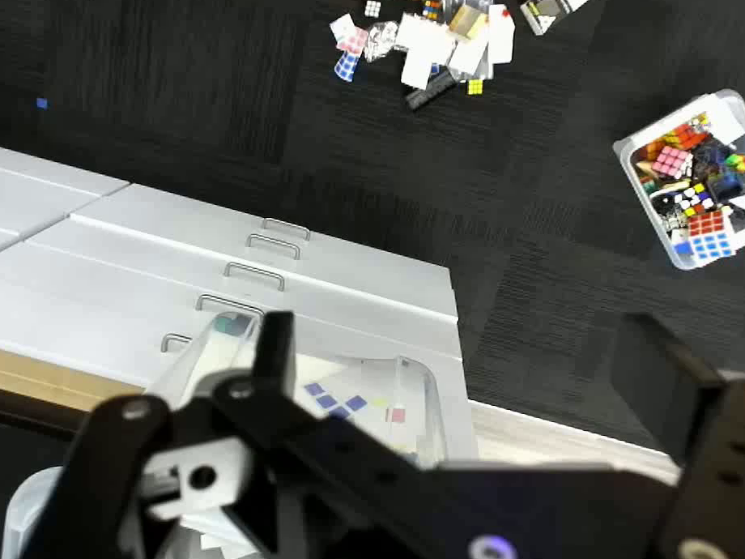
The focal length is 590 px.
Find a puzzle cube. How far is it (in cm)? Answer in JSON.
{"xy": [710, 233], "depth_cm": 125.8}
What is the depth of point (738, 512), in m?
0.076
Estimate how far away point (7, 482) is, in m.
0.605
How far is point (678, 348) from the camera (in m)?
0.135
